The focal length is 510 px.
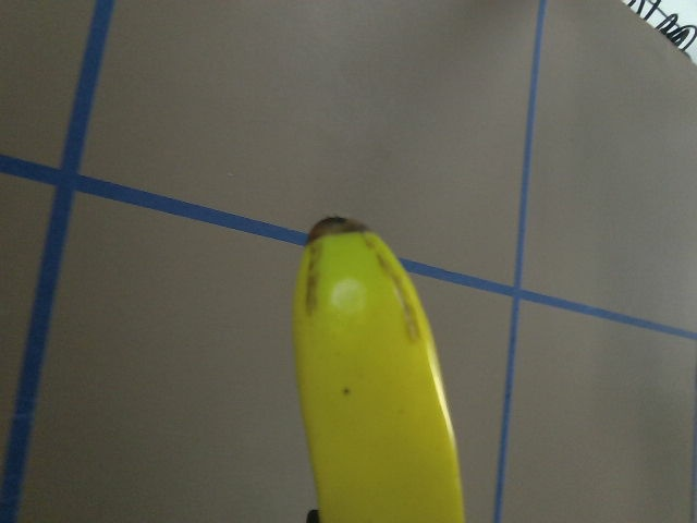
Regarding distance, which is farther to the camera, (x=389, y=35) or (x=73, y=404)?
(x=389, y=35)

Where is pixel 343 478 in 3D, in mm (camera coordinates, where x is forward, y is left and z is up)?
(119, 1, -51)

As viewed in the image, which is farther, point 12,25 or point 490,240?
point 490,240

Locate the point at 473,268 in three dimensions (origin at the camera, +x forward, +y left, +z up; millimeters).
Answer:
(476, -117, -5)

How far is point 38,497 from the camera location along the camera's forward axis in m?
0.286

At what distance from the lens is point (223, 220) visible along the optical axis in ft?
1.146

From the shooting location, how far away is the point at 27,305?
0.287 m

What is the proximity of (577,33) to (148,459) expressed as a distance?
0.605 m

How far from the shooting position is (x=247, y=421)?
0.354 metres

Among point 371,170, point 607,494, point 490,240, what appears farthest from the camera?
point 607,494

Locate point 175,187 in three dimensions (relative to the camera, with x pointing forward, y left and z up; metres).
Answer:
(0.332, 0.113, 0.050)

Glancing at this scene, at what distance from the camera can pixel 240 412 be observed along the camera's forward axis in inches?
13.83

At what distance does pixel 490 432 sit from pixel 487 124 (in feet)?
0.970

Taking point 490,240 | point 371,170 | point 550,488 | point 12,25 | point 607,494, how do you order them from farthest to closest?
point 607,494 > point 550,488 > point 490,240 > point 371,170 > point 12,25

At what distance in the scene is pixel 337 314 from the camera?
11.4 cm

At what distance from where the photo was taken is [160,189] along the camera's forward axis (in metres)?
0.327

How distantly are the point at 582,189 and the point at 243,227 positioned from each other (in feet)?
1.331

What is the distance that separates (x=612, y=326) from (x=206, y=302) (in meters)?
0.483

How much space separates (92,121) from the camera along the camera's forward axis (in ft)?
1.007

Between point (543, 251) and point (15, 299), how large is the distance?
46.7 centimetres

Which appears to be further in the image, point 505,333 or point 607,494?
point 607,494

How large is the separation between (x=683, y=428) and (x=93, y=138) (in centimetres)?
77.1

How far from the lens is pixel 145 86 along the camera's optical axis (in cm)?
32.4
